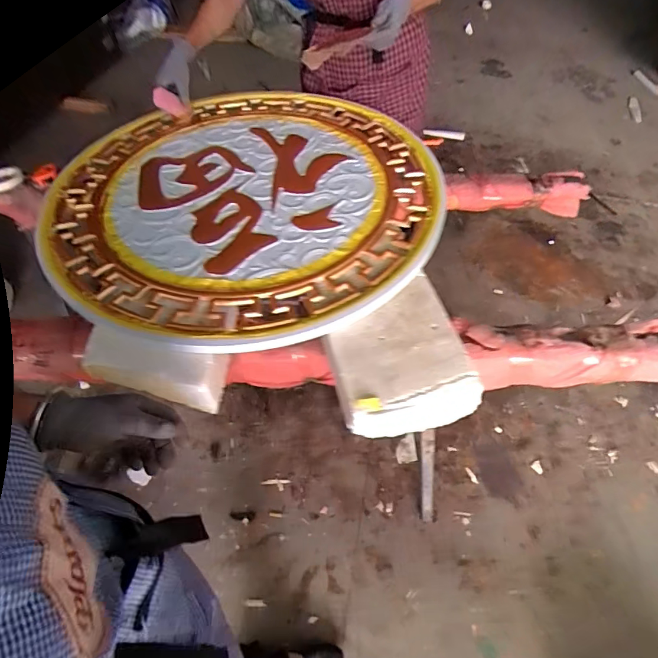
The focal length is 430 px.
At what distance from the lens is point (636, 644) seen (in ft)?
3.742

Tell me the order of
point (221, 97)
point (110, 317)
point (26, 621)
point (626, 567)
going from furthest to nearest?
1. point (626, 567)
2. point (221, 97)
3. point (110, 317)
4. point (26, 621)

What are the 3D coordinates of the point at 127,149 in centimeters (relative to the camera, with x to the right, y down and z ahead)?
(-47.1, -42.0, 101.2)

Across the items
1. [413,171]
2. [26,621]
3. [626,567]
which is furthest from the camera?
[626,567]

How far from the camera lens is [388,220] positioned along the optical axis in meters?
0.846

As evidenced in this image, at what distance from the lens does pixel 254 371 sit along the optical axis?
0.827 metres

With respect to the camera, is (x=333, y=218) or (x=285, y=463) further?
(x=285, y=463)

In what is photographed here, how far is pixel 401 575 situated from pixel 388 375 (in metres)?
0.869

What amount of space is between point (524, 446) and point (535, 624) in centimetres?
50.7

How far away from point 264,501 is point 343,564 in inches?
11.92

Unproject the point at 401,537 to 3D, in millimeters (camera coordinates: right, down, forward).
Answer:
(218, 623, 1288)

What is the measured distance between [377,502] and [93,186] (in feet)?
3.780

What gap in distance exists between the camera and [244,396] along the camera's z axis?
1.562 m

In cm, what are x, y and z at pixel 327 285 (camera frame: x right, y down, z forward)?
(-0.3, -7.5, 74.5)

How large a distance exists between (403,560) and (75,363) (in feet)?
3.350

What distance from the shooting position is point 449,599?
1.193m

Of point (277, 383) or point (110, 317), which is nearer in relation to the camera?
point (110, 317)

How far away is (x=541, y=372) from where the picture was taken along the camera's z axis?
824 millimetres

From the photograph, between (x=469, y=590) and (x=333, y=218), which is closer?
(x=333, y=218)

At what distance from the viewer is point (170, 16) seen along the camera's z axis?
7.604ft

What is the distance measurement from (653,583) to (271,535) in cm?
110.5

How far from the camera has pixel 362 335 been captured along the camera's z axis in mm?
688

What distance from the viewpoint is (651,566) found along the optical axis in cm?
125.8
